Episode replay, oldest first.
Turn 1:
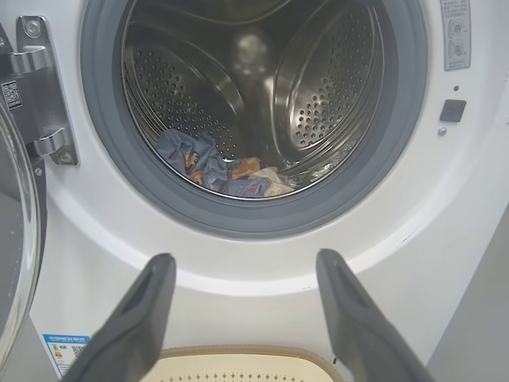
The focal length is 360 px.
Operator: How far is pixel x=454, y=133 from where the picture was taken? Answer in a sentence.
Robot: The depth is 35.5cm.
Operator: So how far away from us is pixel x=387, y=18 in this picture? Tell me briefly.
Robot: Looks like 30.6cm.
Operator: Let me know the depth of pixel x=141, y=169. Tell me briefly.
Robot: Approximately 36.9cm.
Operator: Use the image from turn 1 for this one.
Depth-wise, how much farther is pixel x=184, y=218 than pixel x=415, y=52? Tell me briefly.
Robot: Approximately 8.5cm.
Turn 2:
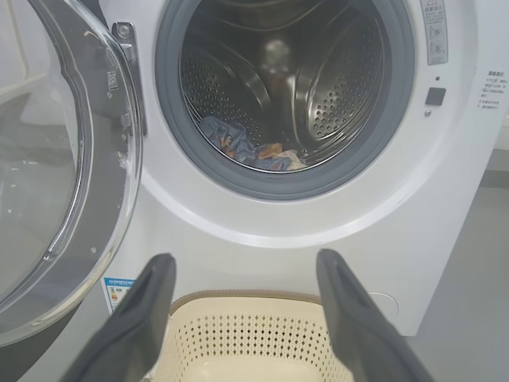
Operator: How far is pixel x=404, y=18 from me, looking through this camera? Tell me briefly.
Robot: 40.4cm.
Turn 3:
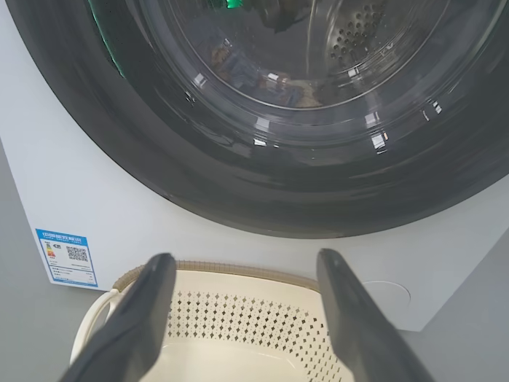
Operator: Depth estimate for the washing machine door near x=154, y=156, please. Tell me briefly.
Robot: Roughly 32.9cm from the viewpoint.
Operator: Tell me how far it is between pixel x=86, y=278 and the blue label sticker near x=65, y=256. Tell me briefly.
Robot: Around 4.5cm.
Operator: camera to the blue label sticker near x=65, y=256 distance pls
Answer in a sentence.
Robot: The depth is 47.3cm.
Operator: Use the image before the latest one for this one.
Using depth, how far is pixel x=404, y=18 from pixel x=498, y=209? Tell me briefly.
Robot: Straight line: 102.3cm.
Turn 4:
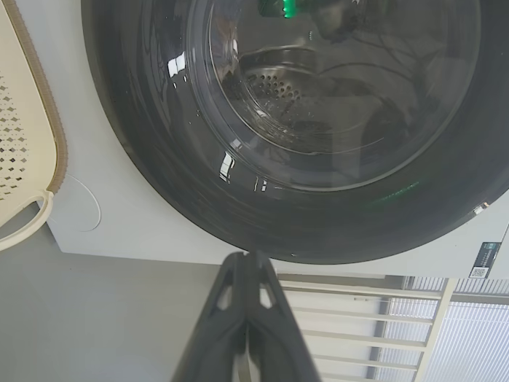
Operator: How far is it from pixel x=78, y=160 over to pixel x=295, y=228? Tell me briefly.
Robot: About 29.1cm apart.
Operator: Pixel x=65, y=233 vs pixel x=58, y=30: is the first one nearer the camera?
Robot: no
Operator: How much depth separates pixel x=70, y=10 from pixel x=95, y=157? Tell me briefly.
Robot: Around 9.4cm, I think.
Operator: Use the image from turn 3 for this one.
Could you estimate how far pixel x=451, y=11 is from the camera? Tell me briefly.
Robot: 29.2cm, roughly.
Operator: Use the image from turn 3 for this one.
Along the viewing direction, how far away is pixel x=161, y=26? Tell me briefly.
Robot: Roughly 30.5cm from the viewpoint.
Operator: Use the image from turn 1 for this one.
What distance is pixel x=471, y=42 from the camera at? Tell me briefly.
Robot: Approximately 31.3cm.
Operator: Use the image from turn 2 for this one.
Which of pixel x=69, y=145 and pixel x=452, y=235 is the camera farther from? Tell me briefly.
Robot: Pixel x=452, y=235, by depth.
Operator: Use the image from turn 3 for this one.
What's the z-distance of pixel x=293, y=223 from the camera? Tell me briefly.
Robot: 36.4cm, roughly.
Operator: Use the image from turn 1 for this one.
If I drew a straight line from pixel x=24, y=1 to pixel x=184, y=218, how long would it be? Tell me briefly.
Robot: About 24.4cm, straight-line.
